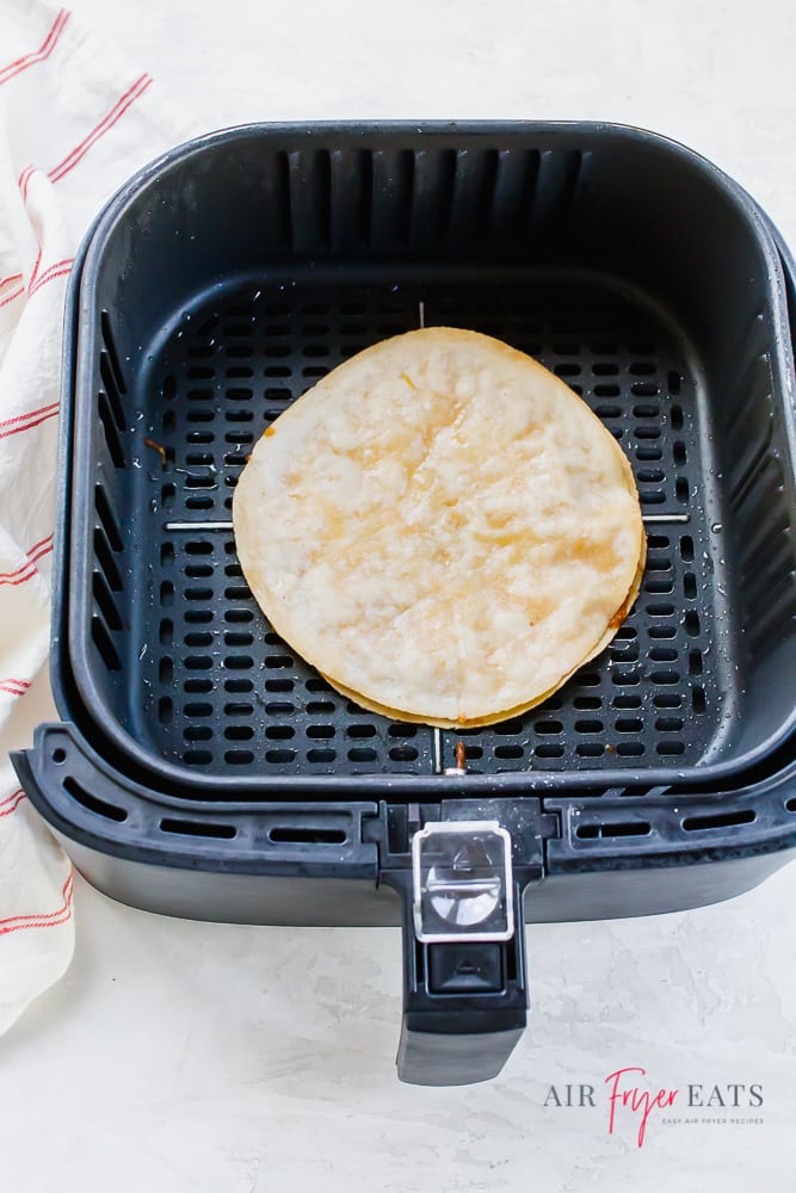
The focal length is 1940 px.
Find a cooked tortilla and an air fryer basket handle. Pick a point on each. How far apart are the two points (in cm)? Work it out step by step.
Cooked tortilla: pixel (440, 527), depth ≈ 71.7 cm
Air fryer basket handle: pixel (461, 1005), depth ≈ 58.8 cm
Gap across the image ≈ 14.9 cm
Depth gap = 71.7 - 58.8 = 12.9 cm
Total distance = √(gap across the image² + depth gap²) = √(14.9² + 12.9²) = 19.7 cm
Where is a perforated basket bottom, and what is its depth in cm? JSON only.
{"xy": [283, 698], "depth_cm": 70.3}
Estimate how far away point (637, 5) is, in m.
0.823
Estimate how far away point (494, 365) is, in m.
0.736
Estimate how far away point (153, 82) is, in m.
0.774
